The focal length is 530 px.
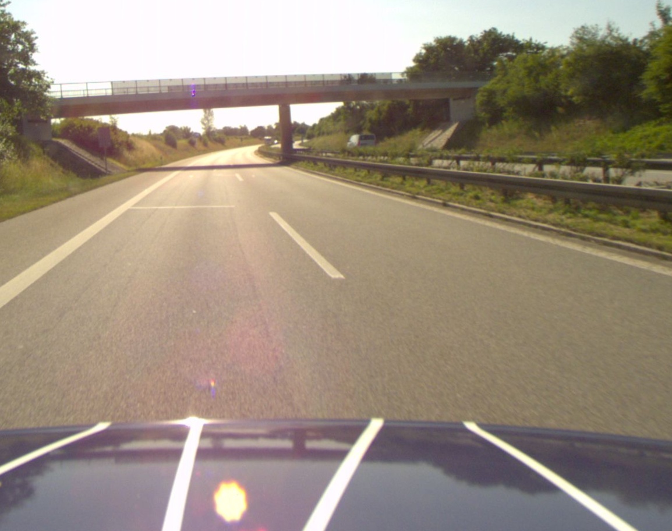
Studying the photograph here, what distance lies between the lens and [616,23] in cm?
3850

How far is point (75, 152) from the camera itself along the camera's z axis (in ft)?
124

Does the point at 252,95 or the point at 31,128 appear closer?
the point at 31,128

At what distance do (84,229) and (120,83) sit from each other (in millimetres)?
32875

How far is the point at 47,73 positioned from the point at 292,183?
20729 millimetres

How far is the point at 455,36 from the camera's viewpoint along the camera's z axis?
7041cm

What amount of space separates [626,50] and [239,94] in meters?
26.9

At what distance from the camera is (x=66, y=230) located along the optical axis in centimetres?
1000

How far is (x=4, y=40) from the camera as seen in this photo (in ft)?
88.5

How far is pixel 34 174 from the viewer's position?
75.2 ft

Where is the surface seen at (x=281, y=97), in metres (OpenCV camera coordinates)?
(-5.11, -15.45, 47.99)

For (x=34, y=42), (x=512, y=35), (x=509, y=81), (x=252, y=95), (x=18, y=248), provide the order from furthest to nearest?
(x=512, y=35) > (x=509, y=81) > (x=252, y=95) > (x=34, y=42) > (x=18, y=248)

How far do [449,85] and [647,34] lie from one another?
21.1 m

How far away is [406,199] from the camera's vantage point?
15566mm

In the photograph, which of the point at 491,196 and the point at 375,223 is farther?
the point at 491,196

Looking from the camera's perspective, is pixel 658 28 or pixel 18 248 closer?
pixel 18 248

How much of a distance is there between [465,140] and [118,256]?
48.7m

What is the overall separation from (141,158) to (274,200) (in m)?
43.0

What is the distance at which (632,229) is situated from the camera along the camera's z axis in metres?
9.33

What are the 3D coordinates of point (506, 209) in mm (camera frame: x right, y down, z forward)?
(3254, -1240, 12052)

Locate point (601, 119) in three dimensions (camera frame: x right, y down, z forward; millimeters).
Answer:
(16237, -9674, 38250)

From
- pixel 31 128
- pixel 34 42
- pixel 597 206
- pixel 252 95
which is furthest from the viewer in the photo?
pixel 252 95

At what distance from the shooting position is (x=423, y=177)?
1596 centimetres
